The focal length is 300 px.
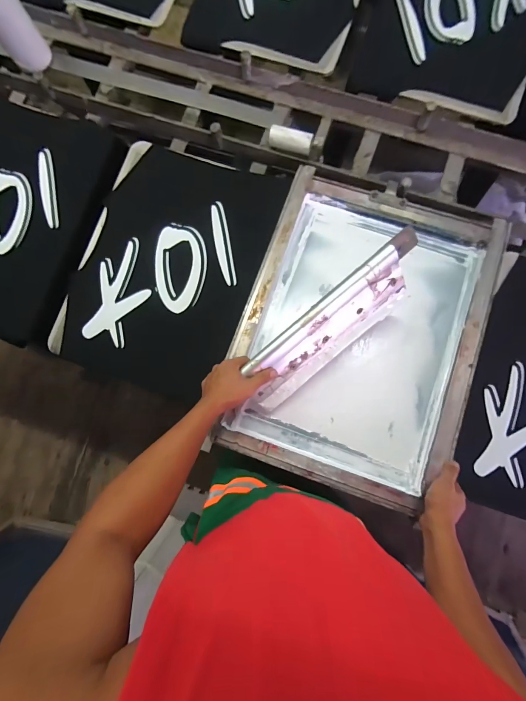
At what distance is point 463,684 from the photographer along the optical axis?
0.180 metres

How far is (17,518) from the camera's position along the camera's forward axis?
139.9 centimetres

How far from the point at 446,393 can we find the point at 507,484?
246 mm

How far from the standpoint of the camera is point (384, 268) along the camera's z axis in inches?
20.65

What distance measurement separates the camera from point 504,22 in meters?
0.816

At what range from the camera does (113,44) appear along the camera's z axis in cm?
88.7

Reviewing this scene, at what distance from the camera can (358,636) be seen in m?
0.204

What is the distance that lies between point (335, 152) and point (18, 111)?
0.883 meters

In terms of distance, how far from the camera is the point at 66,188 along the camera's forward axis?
787mm

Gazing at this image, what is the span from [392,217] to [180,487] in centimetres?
69.7

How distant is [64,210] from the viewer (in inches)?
30.53

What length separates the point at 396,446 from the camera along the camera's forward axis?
1.946 feet

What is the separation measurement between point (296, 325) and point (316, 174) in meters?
0.416

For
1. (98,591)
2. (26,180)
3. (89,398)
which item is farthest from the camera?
(89,398)

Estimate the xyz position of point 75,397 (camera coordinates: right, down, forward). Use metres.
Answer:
(-0.864, 0.230, 1.399)

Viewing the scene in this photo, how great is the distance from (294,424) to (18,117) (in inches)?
40.55

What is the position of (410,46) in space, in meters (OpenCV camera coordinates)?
(0.371, -0.748, 0.814)

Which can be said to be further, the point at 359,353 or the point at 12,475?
the point at 12,475

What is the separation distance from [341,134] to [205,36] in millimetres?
445

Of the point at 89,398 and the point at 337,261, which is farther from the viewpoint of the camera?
the point at 89,398

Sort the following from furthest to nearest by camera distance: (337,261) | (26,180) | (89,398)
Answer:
(89,398) → (26,180) → (337,261)

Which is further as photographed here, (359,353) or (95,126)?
(95,126)

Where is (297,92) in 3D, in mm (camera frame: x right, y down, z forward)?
(90, -636, 812)
